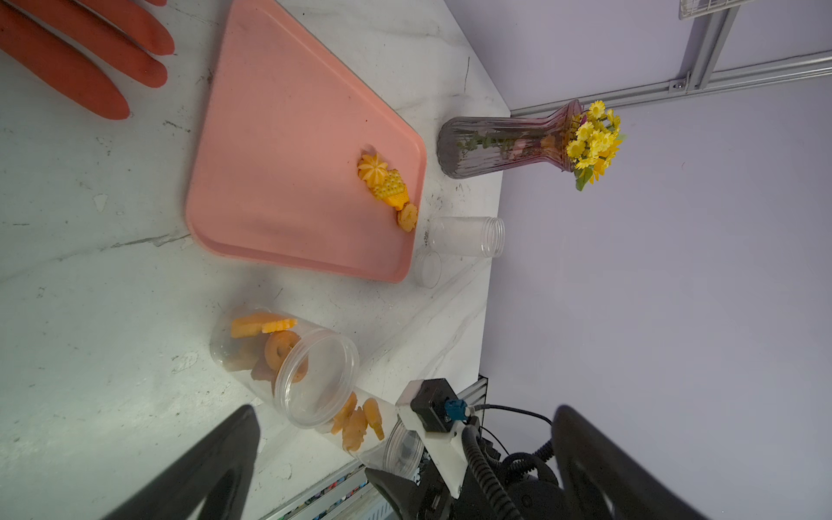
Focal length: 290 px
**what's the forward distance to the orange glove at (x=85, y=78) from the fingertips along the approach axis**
The orange glove at (x=85, y=78): 14.2cm.

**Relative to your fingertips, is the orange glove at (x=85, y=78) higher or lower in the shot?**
In the shot, the orange glove at (x=85, y=78) appears higher than the fingertips.

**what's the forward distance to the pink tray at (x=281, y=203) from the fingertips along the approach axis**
The pink tray at (x=281, y=203): 22.8cm.

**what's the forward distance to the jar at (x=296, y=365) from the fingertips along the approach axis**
The jar at (x=296, y=365): 8.2cm.

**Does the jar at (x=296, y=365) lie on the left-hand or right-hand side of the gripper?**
That's left.

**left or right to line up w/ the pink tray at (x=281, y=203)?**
Confirmed: left.

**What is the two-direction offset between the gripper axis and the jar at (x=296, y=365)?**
It's 7.6cm to the left and 6.2cm down in the gripper's frame.

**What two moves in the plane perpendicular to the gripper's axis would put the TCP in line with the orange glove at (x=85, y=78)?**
Go 19.7cm to the left and 9.9cm up.

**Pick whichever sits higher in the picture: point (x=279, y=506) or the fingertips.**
In the picture, the fingertips appear higher than point (x=279, y=506).

